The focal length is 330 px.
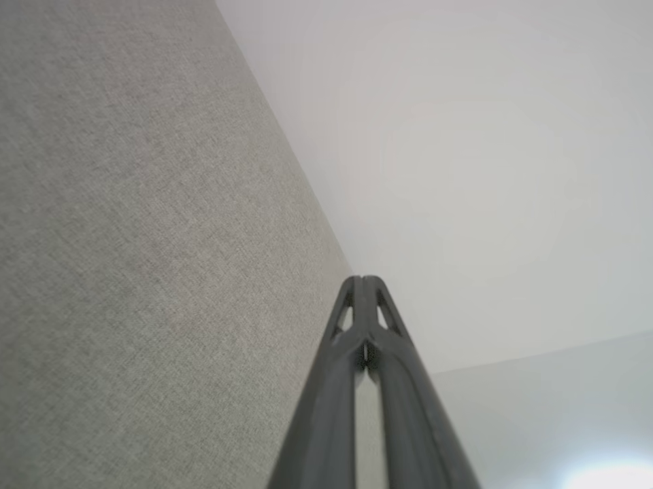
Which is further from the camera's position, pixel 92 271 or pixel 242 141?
pixel 242 141

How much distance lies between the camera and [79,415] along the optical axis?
14.2 cm

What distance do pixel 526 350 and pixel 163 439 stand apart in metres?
0.783

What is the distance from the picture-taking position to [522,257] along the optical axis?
59.7 cm

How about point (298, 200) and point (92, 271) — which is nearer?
point (92, 271)

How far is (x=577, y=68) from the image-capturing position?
1.376 feet

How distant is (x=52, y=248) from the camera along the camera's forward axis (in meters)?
0.147

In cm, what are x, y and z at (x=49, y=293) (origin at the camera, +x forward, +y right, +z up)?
(14.2, -11.0, -1.9)

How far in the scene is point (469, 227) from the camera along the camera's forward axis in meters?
0.594

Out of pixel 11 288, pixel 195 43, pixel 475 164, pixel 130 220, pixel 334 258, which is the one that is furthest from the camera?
pixel 475 164

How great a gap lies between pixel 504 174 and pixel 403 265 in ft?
0.851

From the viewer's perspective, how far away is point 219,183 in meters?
0.245

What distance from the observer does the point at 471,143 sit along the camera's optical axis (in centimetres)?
51.4

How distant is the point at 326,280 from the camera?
34.5 cm

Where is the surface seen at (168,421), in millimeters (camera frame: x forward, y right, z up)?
(170, -76, -85)

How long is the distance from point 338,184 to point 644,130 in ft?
1.587

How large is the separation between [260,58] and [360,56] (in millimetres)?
155

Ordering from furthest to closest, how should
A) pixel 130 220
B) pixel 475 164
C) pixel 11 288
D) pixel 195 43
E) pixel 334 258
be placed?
pixel 475 164
pixel 334 258
pixel 195 43
pixel 130 220
pixel 11 288

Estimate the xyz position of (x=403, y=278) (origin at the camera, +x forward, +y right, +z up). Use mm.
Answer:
(692, 162, -72)

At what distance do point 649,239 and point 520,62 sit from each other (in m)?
0.386

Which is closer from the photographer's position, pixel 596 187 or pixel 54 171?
pixel 54 171

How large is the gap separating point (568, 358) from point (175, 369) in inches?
32.30

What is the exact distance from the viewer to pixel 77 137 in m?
0.167
